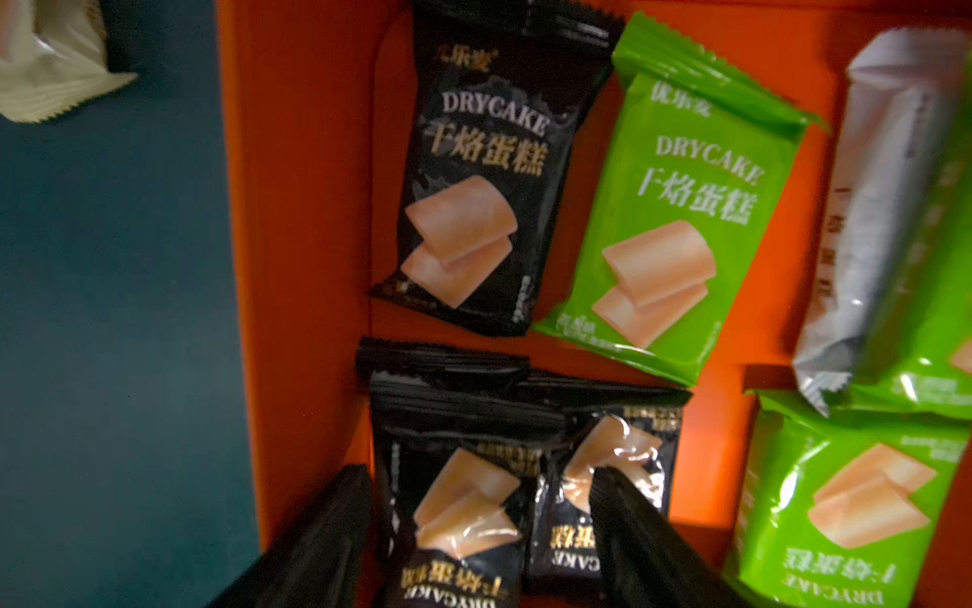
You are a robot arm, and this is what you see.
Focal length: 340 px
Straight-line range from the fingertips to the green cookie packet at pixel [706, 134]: 10.3cm.
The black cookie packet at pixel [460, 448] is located 1.2cm from the end effector's fingertips.
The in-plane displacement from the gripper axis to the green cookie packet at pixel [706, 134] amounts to 5.4cm to the right and 8.4cm up.
